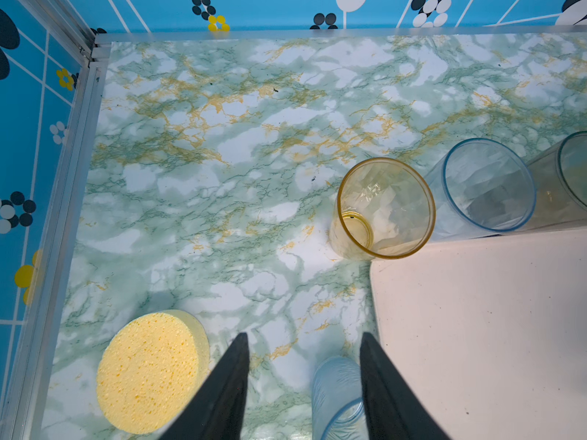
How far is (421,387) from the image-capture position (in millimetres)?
296

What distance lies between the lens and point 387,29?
440mm

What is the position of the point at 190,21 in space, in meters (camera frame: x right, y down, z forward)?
(-0.182, -0.329, 0.423)

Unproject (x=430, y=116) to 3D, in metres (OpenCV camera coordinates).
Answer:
(0.222, -0.158, 0.382)

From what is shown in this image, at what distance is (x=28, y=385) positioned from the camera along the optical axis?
1.065 ft

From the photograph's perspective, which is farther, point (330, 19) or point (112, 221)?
point (330, 19)

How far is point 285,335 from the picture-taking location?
31.1cm

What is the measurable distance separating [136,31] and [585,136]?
65.2 cm

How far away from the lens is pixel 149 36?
0.426m

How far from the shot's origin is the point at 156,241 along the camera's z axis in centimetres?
33.6

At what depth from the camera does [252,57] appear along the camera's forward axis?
404 mm

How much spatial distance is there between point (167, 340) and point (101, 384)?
0.069 m

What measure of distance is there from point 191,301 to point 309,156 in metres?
0.244

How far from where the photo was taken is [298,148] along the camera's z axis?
367 mm

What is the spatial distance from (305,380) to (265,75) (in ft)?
1.363

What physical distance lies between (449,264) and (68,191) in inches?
21.93

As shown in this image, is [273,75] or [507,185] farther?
[273,75]

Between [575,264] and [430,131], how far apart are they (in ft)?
0.854

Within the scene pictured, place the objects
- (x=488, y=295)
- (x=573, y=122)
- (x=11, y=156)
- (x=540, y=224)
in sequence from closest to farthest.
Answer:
(x=540, y=224)
(x=488, y=295)
(x=11, y=156)
(x=573, y=122)

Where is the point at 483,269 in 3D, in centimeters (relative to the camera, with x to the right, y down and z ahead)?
(25.7, 6.2, 32.6)

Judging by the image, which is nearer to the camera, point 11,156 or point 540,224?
point 540,224

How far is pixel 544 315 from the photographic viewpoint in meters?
0.313

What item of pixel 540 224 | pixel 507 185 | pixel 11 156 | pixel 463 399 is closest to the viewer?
pixel 507 185
